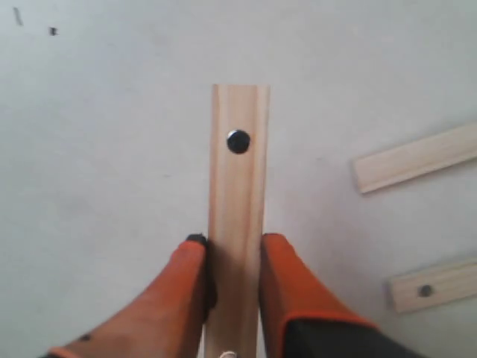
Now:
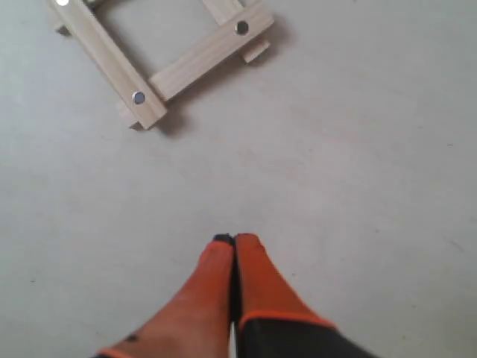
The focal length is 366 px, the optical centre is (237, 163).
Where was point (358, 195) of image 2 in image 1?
out of view
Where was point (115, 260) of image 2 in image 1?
out of view
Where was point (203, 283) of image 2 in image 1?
on the gripper
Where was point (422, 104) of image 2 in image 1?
out of view
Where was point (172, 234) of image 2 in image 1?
out of view
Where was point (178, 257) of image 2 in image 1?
out of view
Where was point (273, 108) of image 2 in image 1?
out of view
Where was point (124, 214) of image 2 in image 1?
out of view
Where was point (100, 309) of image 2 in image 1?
out of view
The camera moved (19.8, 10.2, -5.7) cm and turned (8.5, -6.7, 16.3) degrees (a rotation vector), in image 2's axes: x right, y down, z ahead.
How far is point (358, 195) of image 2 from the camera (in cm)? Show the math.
Match in image 1: out of view, so can't triangulate
Depth by eye ~ 23.6 cm
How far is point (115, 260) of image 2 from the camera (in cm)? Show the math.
Match in image 1: out of view, so can't triangulate
Depth by eye ~ 24.1 cm
